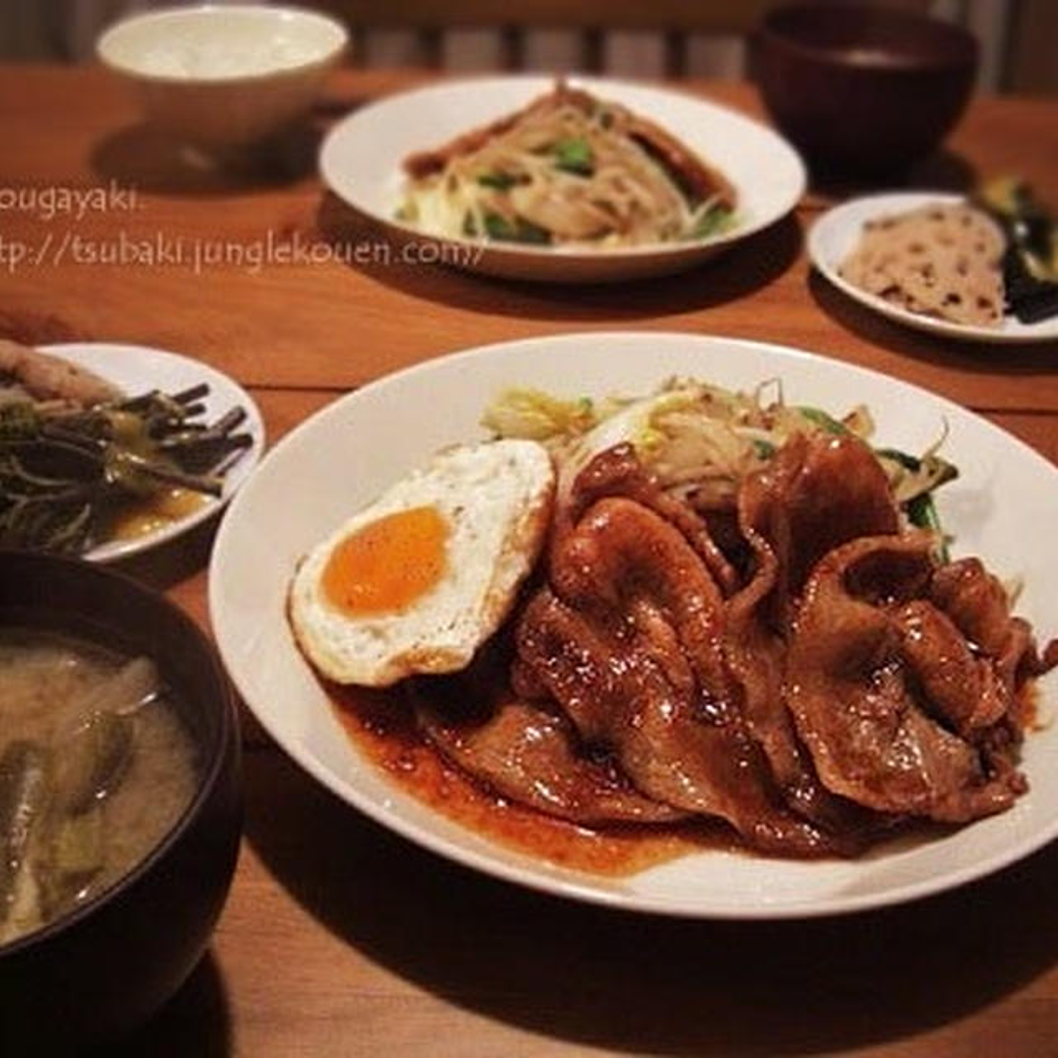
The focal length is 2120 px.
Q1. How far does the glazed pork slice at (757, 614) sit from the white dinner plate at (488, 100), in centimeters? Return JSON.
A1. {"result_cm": 47.3}

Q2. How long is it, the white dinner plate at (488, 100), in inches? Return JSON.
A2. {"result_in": 8.3}

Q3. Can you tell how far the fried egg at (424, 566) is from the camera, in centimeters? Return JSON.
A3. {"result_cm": 60.0}

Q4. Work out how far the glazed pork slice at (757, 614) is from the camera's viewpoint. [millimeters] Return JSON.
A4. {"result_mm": 575}

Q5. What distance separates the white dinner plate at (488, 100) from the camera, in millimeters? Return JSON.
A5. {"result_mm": 985}

